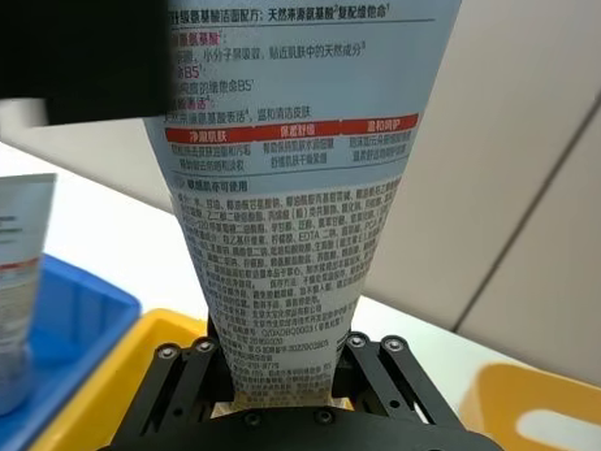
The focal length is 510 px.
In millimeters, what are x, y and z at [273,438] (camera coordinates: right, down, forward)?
(-6, 49, 115)

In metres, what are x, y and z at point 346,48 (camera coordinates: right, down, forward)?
(0.008, -0.031, 0.092)

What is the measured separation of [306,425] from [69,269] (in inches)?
11.21

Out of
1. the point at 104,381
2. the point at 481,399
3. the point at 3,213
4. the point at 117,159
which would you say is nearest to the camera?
the point at 3,213

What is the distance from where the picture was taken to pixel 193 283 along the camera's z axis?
499mm

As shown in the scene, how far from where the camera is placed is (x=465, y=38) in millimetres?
402

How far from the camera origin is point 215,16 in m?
0.08

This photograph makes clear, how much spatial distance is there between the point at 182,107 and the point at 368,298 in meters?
0.47

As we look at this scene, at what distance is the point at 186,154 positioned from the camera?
0.10 m

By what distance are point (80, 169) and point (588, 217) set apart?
0.54 metres

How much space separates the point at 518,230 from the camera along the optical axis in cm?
45.6

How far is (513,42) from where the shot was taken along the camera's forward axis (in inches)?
15.41

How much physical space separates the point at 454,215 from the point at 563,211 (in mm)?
86

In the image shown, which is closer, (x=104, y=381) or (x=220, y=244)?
(x=220, y=244)

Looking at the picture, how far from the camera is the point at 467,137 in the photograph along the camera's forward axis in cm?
43.5

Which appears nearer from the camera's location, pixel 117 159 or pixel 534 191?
pixel 534 191

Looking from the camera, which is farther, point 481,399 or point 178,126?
point 481,399

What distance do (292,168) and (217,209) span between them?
18mm

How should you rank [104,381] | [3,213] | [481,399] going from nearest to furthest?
[3,213]
[104,381]
[481,399]

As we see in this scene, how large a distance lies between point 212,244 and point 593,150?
38.6 cm

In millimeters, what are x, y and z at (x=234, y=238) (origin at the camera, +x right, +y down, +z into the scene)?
(-14, 3, 108)

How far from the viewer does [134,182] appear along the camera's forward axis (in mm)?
589

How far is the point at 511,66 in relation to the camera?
40.0cm
